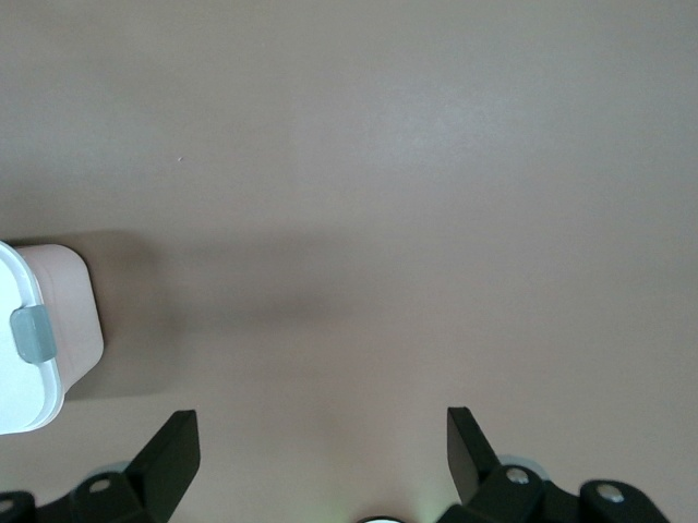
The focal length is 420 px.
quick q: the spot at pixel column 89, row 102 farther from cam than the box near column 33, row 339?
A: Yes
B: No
A
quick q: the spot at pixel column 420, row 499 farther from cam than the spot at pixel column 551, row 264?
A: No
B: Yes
B
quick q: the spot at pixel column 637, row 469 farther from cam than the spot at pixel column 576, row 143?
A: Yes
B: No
A
